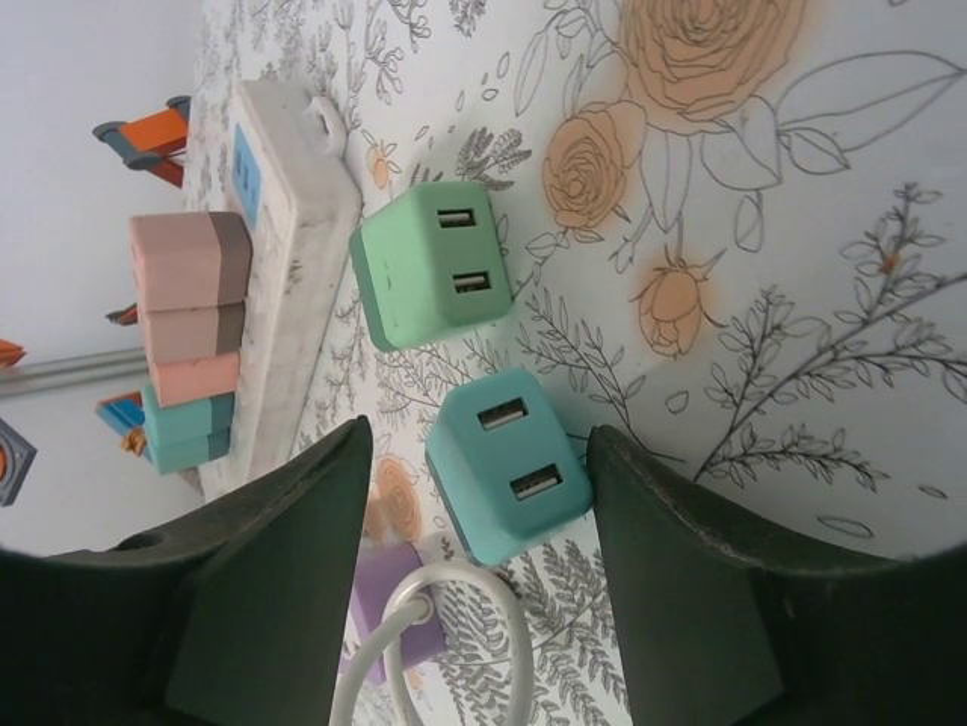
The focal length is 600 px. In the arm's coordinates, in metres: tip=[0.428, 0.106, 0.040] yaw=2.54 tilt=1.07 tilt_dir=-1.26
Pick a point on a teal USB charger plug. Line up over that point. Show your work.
Teal USB charger plug: at (508, 472)
Going straight down, the gripper lands at: (479, 437)
Gap right in the picture ~ 0.014 m
Gap up in the picture ~ -0.004 m
Picture right, in the arm's axes = (cos(yaw), sin(yaw)) = (cos(2.54), sin(2.54)) = (-0.824, 0.566)
Picture up, in the arm's axes = (-sin(yaw), cos(yaw)) = (-0.566, -0.824)
Move = gap right * picture right + gap up * picture up = 0.014 * (-0.824, 0.566) + (-0.004) * (-0.566, -0.824) = (-0.009, 0.011) m
Goal = tip + move = (0.428, 0.106) + (-0.009, 0.011) = (0.419, 0.117) m
Length of the move = sqrt((-0.009)**2 + 0.011**2) = 0.014 m
Lined up before the move (within 0.02 m)? 0.014 < 0.02, so yes
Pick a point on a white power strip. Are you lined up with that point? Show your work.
White power strip: at (296, 197)
Going straight down, the gripper lands at: (479, 437)
Gap right in the picture ~ -0.114 m
Gap up in the picture ~ 0.054 m
Picture right, in the arm's axes = (cos(yaw), sin(yaw)) = (cos(2.54), sin(2.54)) = (-0.824, 0.566)
Picture up, in the arm's axes = (-sin(yaw), cos(yaw)) = (-0.566, -0.824)
Move = gap right * picture right + gap up * picture up = -0.114 * (-0.824, 0.566) + 0.054 * (-0.566, -0.824) = (0.063, -0.109) m
Goal = tip + move = (0.428, 0.106) + (0.063, -0.109) = (0.491, -0.003) m
Length of the move = sqrt(0.063**2 + (-0.109)**2) = 0.126 m
Lined up (within 0.02 m)? 0.126 >= 0.02, so no
